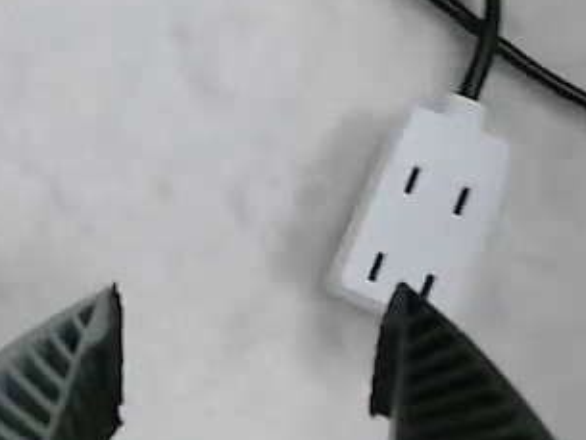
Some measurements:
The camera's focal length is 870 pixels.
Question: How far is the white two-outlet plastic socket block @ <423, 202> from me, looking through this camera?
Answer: 19.6 cm

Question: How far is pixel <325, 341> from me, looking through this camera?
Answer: 20.7 cm

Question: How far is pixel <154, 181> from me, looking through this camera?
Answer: 20.2 cm

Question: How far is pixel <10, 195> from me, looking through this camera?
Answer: 20.0 cm

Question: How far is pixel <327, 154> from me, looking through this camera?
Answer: 20.5 cm

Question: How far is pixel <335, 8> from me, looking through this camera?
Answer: 20.4 cm

